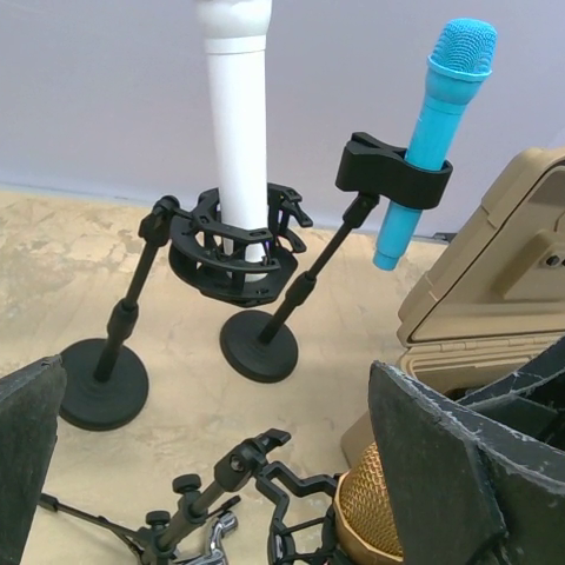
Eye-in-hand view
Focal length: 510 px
Q1. Suppose an object were set at the exact midpoint of the white microphone at pixel (238, 44) and the blue microphone at pixel (459, 61). Would it show up right of the white microphone at pixel (238, 44) in the image?
A1. yes

Q2. Looking through the camera, which side of the blue microphone at pixel (459, 61) does the white microphone at pixel (238, 44) sit on, right or left?
A2. left

